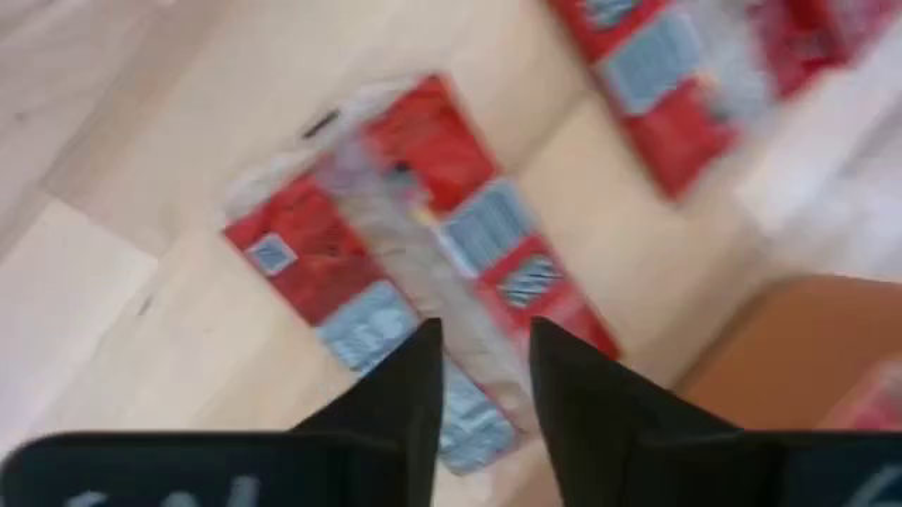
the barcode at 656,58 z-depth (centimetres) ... 18.9
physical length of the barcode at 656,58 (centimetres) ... 4.2
